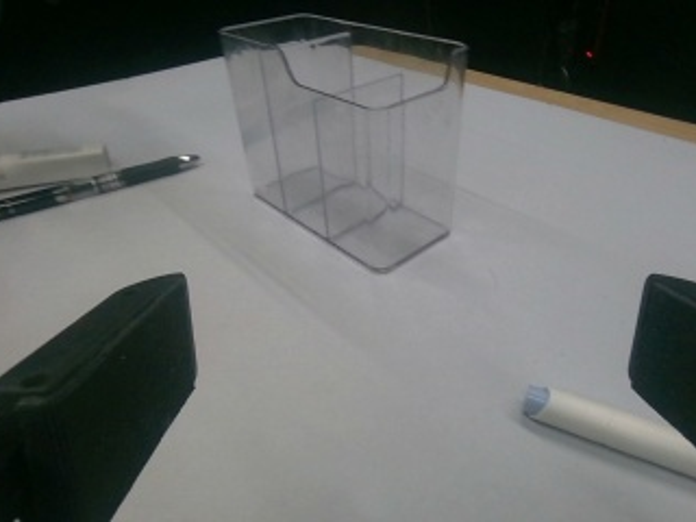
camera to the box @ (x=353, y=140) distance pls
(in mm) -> approximately 207 millimetres
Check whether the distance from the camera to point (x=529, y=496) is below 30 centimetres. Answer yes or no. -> yes
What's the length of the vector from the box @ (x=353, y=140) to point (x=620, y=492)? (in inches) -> approximately 6.5 inches
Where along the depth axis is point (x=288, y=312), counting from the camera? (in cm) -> approximately 22.5 centimetres
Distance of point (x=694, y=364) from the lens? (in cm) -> approximately 7.4 centimetres
